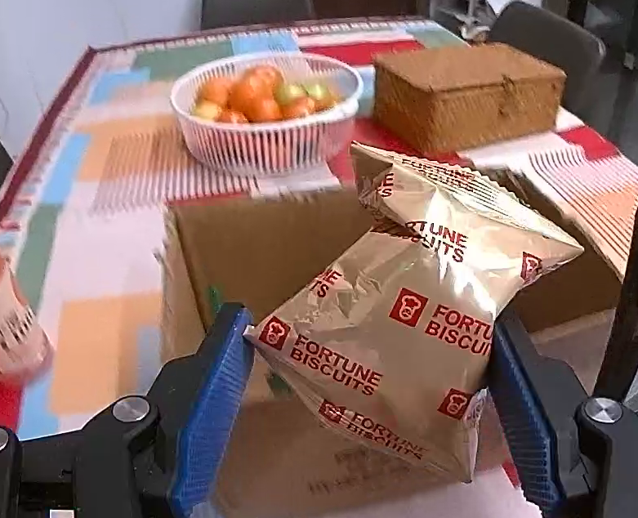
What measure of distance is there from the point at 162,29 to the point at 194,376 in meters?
2.019

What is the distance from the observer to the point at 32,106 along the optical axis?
1738mm

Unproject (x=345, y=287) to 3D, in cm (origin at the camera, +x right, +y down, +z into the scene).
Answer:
(0.6, 0.6, 11.3)

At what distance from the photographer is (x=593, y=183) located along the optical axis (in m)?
0.572

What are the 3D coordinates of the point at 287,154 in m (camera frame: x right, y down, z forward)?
(-0.038, -0.122, 0.584)

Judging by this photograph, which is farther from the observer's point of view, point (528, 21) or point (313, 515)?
point (528, 21)

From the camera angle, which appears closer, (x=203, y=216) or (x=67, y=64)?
(x=203, y=216)

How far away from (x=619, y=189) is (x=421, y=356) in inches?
23.29

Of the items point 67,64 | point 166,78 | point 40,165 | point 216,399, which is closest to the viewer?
point 216,399

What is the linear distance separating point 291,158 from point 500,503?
1.434 ft

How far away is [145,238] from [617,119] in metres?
1.814

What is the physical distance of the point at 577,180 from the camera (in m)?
0.576

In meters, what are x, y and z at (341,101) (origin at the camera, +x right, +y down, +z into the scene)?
(0.030, -0.218, 0.676)

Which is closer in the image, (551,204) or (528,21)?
(551,204)

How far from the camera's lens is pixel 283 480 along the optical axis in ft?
0.807

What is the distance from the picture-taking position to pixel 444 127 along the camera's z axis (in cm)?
60.2

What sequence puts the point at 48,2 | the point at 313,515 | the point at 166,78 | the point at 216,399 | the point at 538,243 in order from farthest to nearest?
the point at 48,2 > the point at 166,78 > the point at 313,515 > the point at 538,243 > the point at 216,399

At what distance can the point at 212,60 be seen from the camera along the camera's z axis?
94.3 cm

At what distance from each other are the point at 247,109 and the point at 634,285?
53.0 cm

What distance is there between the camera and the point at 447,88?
1.874ft

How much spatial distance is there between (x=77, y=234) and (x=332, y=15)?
2.224 metres

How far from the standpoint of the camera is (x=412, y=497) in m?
0.305

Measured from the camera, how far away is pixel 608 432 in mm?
70
